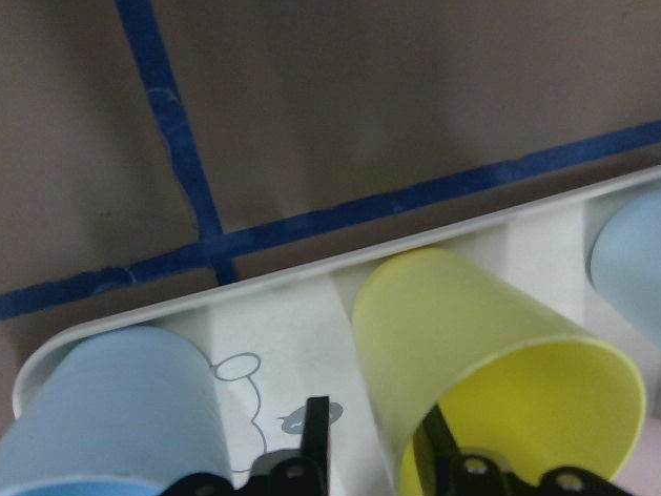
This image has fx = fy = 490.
Work out which of pixel (292, 482) and pixel (48, 347) is closer to the camera. Answer: pixel (292, 482)
camera to pixel (214, 349) distance pls Answer: 19.5 cm
Distance of pixel (133, 319) from the lens? Answer: 17.4 cm
Is pixel (364, 127) less than 10 cm away from where the picture was taken? Answer: no
